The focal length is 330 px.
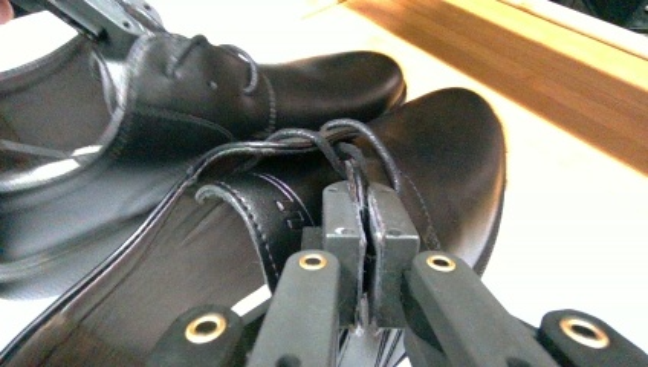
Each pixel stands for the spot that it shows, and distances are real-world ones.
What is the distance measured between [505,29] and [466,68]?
0.08 m

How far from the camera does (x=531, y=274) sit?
190mm

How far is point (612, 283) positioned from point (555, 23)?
270 millimetres

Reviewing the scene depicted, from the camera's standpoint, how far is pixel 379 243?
0.07m

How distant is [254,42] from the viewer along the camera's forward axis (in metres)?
0.33

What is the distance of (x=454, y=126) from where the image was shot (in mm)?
191

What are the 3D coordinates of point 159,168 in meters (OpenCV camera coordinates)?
(-0.069, -0.006, 0.139)

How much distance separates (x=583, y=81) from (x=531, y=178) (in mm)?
124

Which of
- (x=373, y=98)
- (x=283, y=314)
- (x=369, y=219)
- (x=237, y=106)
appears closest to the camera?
(x=283, y=314)

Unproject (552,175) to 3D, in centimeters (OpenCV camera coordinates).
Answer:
(15.8, -0.6, 22.7)

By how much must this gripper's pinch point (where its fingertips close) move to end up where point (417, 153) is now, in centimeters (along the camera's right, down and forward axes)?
(3.8, -2.1, 5.1)

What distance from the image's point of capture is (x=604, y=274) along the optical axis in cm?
18.7

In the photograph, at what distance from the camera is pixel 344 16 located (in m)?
0.35

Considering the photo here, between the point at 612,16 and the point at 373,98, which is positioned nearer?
the point at 373,98

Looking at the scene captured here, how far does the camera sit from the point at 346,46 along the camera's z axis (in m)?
0.32

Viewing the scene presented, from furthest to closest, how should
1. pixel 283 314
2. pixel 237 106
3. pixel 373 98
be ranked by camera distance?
pixel 373 98 > pixel 237 106 > pixel 283 314

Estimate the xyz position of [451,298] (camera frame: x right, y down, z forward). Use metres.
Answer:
(0.023, 0.020, 0.058)

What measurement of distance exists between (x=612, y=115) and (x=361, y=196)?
272mm

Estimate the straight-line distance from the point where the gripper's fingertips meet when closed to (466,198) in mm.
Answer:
81

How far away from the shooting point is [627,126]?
0.25 metres

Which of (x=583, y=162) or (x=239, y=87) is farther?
(x=583, y=162)

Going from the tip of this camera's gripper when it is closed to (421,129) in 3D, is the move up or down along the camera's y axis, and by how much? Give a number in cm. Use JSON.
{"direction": "up", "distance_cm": 3.6}

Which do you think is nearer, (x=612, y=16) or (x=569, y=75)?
(x=569, y=75)

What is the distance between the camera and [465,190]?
16.5 cm

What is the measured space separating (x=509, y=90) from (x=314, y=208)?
24.8 centimetres

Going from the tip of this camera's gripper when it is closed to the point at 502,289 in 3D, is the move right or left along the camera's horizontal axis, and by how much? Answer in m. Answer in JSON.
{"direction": "right", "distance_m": 0.091}

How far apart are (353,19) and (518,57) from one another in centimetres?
16.5
